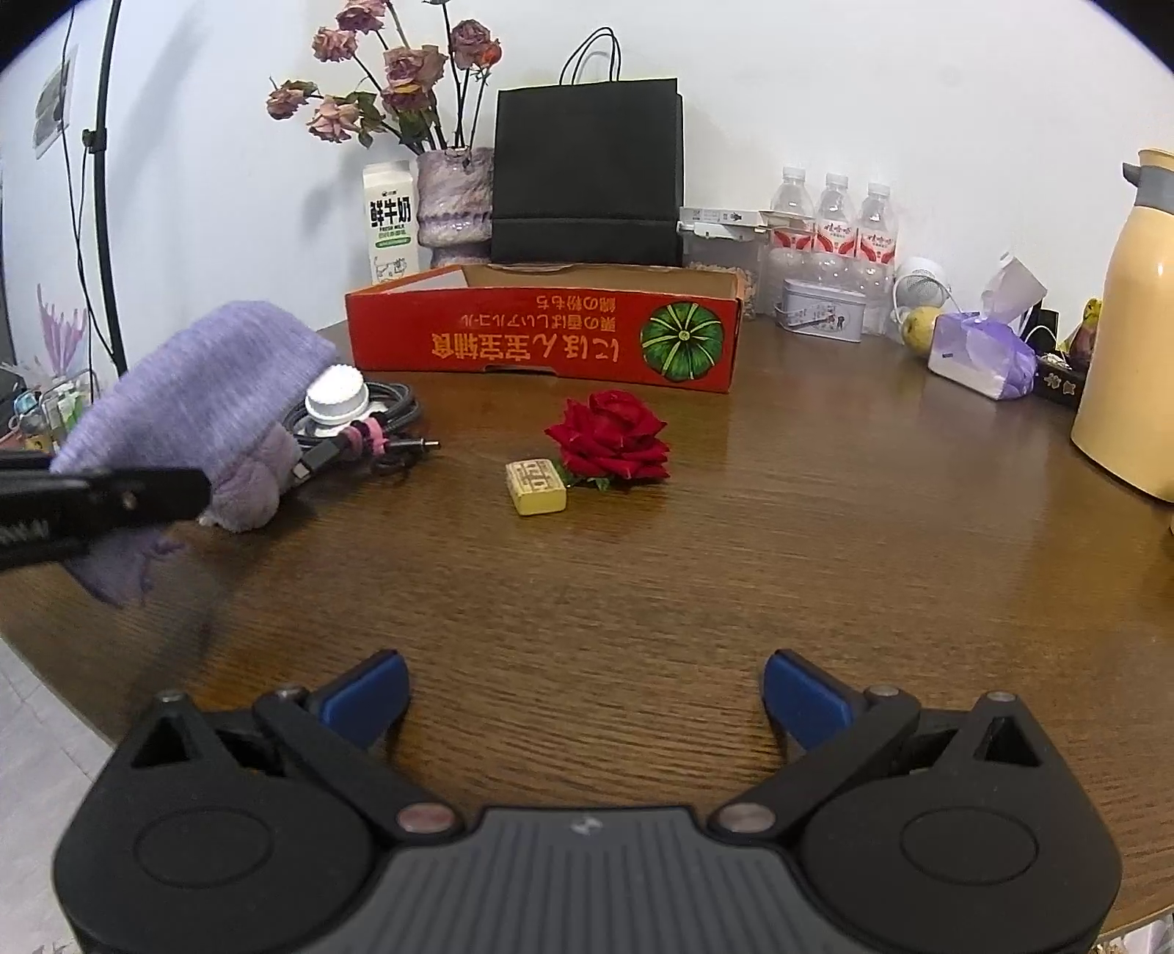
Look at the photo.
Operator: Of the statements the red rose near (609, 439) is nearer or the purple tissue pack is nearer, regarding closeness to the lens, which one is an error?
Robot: the purple tissue pack is nearer
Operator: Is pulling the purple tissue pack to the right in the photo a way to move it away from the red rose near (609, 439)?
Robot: yes
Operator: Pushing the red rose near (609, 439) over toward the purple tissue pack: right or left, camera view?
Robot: right
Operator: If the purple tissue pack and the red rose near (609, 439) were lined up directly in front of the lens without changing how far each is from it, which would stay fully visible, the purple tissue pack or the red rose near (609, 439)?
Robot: the red rose
